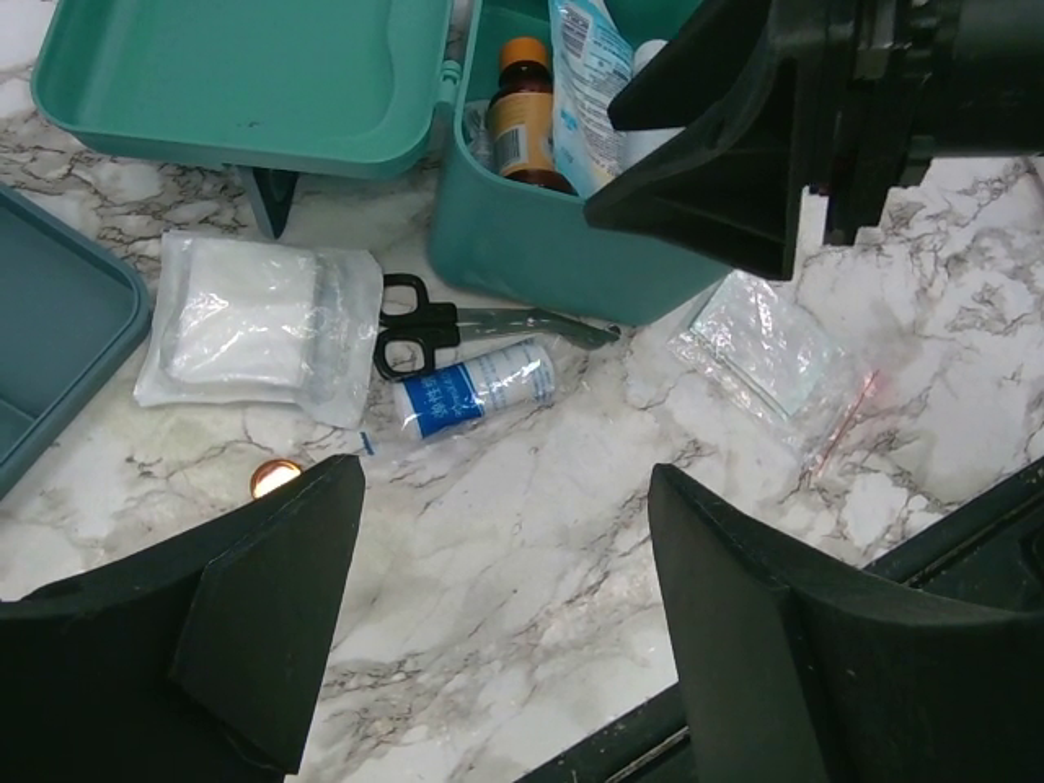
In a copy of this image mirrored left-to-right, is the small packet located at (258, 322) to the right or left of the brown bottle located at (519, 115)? right
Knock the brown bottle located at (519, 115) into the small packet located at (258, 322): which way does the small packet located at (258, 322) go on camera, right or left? left
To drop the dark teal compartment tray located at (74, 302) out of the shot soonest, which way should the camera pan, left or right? right
